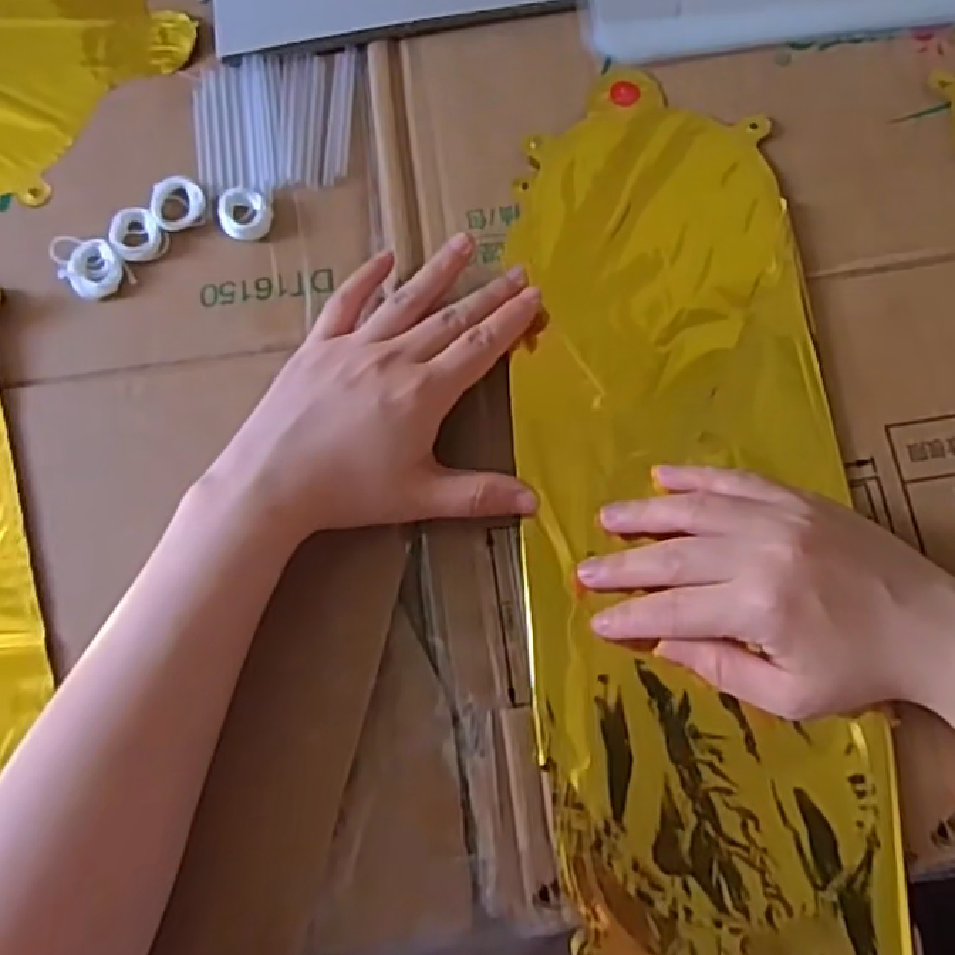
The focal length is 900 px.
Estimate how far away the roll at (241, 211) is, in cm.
44.0
